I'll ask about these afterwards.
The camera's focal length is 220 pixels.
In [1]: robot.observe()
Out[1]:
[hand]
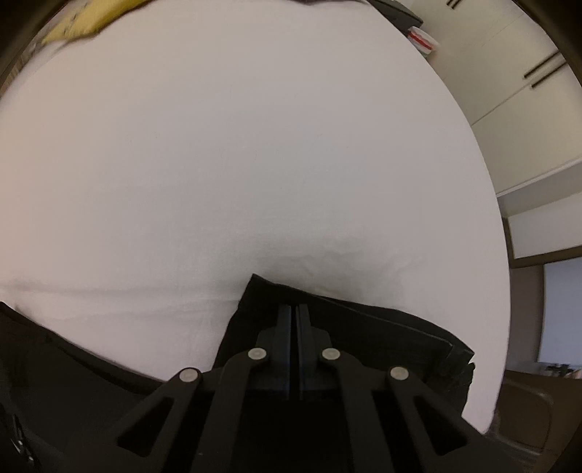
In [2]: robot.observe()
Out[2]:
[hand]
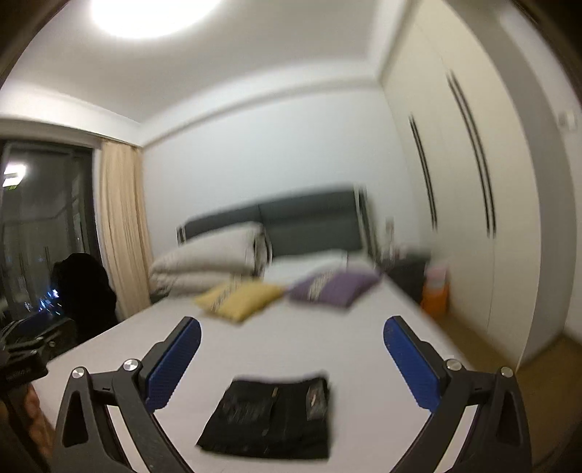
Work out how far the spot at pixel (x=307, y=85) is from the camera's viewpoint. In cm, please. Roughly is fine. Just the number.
200
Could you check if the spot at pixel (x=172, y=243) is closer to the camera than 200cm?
no
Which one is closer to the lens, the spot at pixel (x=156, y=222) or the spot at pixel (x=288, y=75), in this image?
spot at pixel (x=288, y=75)
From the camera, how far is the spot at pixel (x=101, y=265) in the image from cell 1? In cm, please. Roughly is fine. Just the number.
14
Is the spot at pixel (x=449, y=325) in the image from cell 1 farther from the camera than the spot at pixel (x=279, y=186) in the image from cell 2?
no
